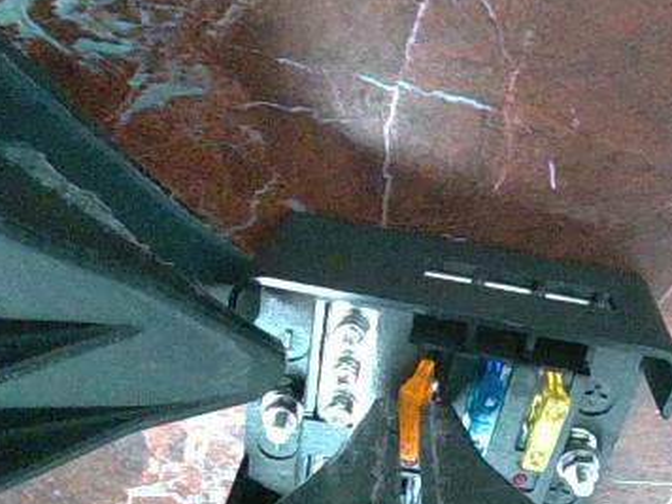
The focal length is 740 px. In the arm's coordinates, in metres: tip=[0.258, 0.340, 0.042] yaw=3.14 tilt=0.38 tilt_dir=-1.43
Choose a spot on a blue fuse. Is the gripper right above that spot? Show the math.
Blue fuse: at (486, 395)
Going straight down, the gripper lands at: (390, 410)
Error right in the image ~ 0.019 m
Error up in the image ~ 0.002 m
Image right, in the arm's axes = (cos(yaw), sin(yaw)) = (cos(3.14), sin(3.14)) = (-1.000, 0.002)
Image up, in the arm's axes = (-sin(yaw), cos(yaw)) = (-0.002, -1.000)
Move = error right * image right + error up * image up = 0.019 * (-1.000, 0.002) + 0.002 * (-0.002, -1.000) = (-0.019, -0.002) m
Goal = tip + move = (0.258, 0.340) + (-0.019, -0.002) = (0.239, 0.338) m
Distance to move = sqrt((-0.019)**2 + (-0.002)**2) = 0.019 m
Lined up (within 0.02 m)? 0.019 < 0.02, so yes
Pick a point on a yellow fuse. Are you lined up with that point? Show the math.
Yellow fuse: at (550, 408)
Going straight down, the gripper lands at: (390, 410)
Error right in the image ~ 0.032 m
Error up in the image ~ 0.001 m
Image right, in the arm's axes = (cos(yaw), sin(yaw)) = (cos(3.14), sin(3.14)) = (-1.000, 0.002)
Image up, in the arm's axes = (-sin(yaw), cos(yaw)) = (-0.002, -1.000)
Move = error right * image right + error up * image up = 0.032 * (-1.000, 0.002) + 0.001 * (-0.002, -1.000) = (-0.032, -0.001) m
Goal = tip + move = (0.258, 0.340) + (-0.032, -0.001) = (0.226, 0.339) m
Distance to move = sqrt((-0.032)**2 + (-0.001)**2) = 0.032 m
Lined up (within 0.02 m)? 0.032 >= 0.02, so no
